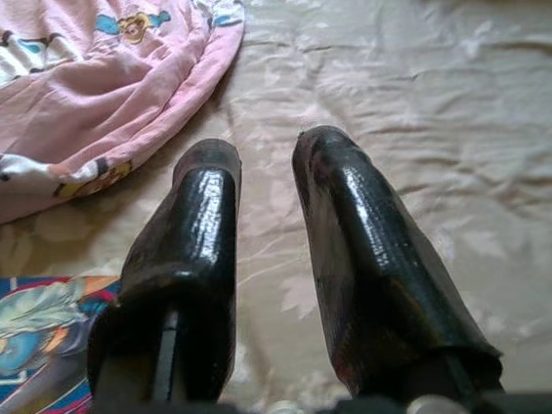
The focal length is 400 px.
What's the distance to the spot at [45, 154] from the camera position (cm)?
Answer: 36.3 centimeters
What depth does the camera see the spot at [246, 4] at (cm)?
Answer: 67.0 centimeters
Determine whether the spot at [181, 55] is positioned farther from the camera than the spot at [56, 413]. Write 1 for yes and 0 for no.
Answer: 1
